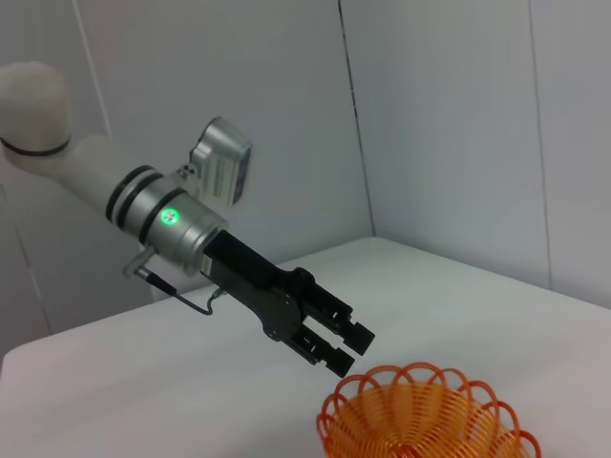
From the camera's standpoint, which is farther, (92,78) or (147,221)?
(92,78)

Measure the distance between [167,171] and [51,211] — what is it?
34.3cm

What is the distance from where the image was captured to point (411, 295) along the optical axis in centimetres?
70.8

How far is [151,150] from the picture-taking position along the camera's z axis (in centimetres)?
84.5

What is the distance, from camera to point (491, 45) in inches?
25.35

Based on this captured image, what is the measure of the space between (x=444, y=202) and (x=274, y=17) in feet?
1.24

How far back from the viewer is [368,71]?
88.3 centimetres

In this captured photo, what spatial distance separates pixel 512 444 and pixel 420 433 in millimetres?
77

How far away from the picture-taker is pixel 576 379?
1.557 feet

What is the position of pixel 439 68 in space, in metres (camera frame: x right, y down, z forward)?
(0.162, -0.205, 0.733)

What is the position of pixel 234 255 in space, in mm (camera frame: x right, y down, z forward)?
(-55, 18, 410)

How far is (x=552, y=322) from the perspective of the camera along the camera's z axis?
576 millimetres

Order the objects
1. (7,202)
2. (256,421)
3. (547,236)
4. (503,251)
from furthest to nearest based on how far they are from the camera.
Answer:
1. (7,202)
2. (503,251)
3. (547,236)
4. (256,421)

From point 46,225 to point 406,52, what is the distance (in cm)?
71.7

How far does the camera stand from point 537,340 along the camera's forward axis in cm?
54.7

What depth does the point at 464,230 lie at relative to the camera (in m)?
0.78

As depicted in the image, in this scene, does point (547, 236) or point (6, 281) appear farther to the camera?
point (6, 281)

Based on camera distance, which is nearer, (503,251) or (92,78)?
(503,251)

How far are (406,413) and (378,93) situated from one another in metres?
0.56

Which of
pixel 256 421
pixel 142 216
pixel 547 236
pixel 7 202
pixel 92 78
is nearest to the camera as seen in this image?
pixel 142 216

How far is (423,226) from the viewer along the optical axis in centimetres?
86.6

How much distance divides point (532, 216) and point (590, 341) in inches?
6.91

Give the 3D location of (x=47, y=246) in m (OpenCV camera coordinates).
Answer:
(-0.489, 0.030, 1.079)
